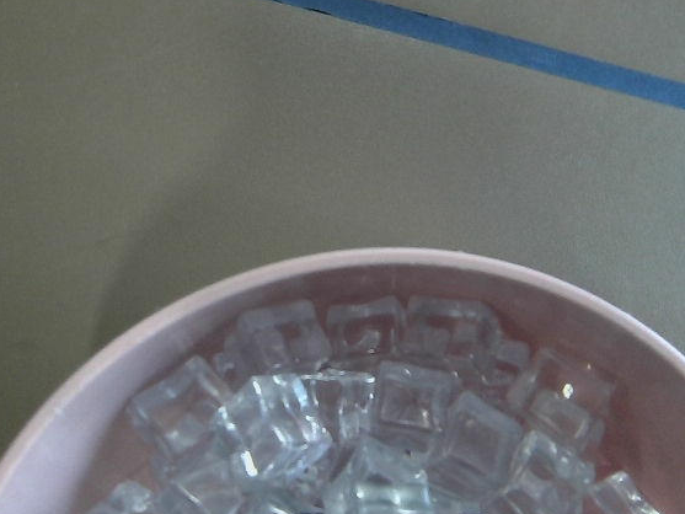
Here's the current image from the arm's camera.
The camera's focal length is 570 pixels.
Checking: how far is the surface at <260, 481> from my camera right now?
6.3 inches
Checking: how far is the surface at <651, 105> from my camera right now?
9.0 inches
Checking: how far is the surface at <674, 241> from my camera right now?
9.1 inches
